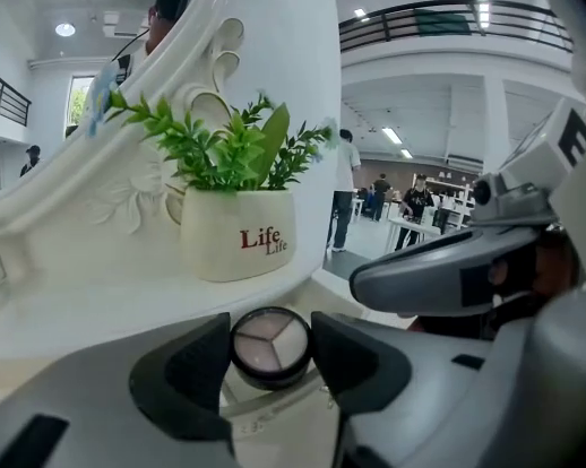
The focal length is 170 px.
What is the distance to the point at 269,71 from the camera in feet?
0.80

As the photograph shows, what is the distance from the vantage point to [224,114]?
18.2cm

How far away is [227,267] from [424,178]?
10.784 feet

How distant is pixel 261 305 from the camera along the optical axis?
0.14 metres

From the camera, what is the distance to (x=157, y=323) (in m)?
0.09

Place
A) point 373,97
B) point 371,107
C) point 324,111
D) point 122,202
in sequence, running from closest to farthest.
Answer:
1. point 122,202
2. point 324,111
3. point 373,97
4. point 371,107

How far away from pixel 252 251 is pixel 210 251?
0.04m

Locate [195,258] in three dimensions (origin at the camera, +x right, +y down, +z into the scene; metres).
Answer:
(-0.083, 0.021, 0.130)

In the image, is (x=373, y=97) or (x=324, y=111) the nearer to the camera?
(x=324, y=111)

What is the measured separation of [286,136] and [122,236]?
8.46 inches

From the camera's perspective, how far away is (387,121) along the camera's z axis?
3346 mm

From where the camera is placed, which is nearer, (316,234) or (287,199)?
(287,199)

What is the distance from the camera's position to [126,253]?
0.14m

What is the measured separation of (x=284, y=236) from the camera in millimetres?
164

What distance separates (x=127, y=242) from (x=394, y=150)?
5.79 m

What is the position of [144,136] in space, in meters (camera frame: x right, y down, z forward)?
(-0.155, -0.105, 0.124)

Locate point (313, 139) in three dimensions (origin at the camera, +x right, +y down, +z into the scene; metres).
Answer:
(0.025, -0.102, 0.171)

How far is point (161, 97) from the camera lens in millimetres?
116

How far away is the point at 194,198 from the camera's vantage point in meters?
0.12

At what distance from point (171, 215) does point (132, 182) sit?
0.192 feet

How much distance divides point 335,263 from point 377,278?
7.821ft

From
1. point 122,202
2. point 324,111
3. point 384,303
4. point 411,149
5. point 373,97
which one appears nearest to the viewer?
point 384,303
